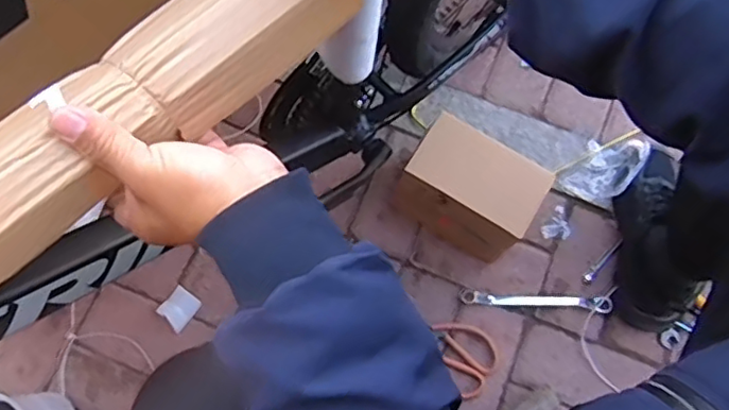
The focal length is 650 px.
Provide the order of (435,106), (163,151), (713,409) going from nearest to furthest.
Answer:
(713,409) → (163,151) → (435,106)

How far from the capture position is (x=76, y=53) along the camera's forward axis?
0.72 metres

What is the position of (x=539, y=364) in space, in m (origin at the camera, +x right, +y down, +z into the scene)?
(0.251, 0.230, 0.938)

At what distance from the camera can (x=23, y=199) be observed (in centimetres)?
36.9

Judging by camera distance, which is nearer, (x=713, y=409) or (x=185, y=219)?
(x=713, y=409)

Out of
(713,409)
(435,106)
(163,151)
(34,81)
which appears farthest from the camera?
(435,106)

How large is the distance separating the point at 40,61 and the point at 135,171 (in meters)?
0.43

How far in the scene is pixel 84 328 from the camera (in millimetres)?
923

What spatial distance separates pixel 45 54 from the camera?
70.3 centimetres

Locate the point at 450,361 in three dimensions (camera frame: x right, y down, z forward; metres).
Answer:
(0.122, 0.224, 0.926)

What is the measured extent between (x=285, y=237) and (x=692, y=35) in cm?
23.1

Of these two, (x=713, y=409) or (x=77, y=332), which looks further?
(x=77, y=332)

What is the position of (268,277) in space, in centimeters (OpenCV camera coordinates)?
(-5.5, 4.2, 36.8)

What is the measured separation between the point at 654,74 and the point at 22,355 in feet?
2.89

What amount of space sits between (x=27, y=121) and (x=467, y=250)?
2.304 ft

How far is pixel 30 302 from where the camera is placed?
19.25 inches

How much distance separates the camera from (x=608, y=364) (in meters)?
0.94

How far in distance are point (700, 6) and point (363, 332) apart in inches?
9.01

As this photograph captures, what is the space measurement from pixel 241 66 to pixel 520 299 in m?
0.65

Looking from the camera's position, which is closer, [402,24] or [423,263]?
[402,24]

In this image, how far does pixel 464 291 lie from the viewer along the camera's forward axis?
37.42 inches

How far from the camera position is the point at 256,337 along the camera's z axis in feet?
1.09

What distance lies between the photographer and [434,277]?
3.182ft
